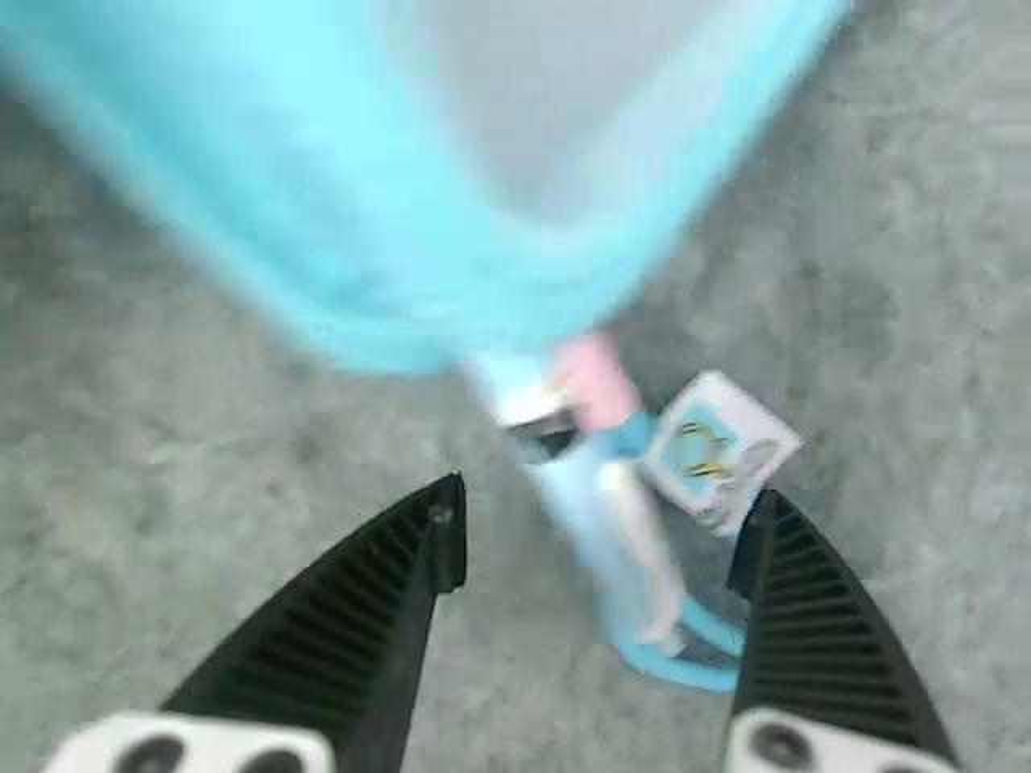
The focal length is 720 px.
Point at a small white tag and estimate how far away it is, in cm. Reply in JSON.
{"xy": [717, 446], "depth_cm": 17.2}
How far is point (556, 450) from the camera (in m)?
0.15
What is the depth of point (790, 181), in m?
0.17
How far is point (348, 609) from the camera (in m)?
0.10
